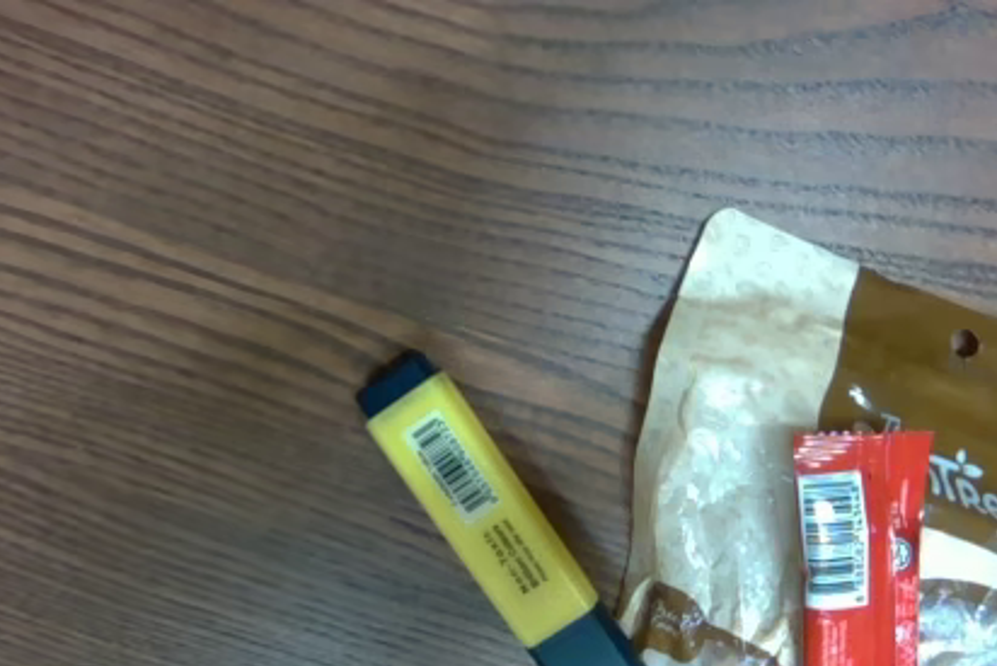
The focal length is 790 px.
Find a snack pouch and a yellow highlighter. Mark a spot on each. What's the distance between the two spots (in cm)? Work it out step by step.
Snack pouch: pixel (809, 347), depth ~ 20.2 cm
Yellow highlighter: pixel (431, 437), depth ~ 20.4 cm
Gap in the image plane ~ 10.0 cm
Depth gap = 20.4 - 20.2 = 0.2 cm
Straight-line distance = sqrt(gap in the image plane**2 + depth gap**2) = sqrt(10.0**2 + 0.2**2) = 10.0 cm
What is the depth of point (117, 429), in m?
0.218
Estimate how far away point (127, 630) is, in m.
0.231
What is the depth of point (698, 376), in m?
0.199
